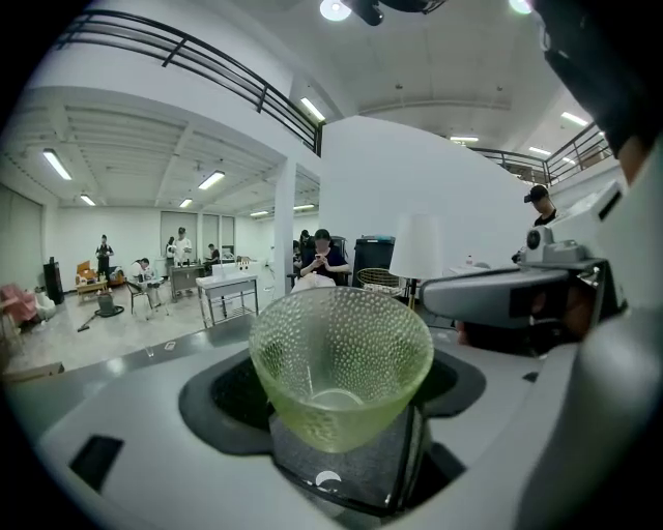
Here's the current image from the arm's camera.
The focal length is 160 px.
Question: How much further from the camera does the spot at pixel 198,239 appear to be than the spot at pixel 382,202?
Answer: 7 feet.

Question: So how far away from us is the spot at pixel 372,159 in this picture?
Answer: 8 feet.

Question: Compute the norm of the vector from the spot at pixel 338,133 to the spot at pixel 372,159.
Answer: 3 feet.

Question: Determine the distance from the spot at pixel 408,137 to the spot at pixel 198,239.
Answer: 23 feet.

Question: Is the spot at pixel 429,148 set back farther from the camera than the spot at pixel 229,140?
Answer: Yes.

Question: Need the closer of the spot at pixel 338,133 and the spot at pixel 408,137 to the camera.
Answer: The spot at pixel 408,137.

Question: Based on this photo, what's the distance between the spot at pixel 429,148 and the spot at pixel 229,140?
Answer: 11 feet.

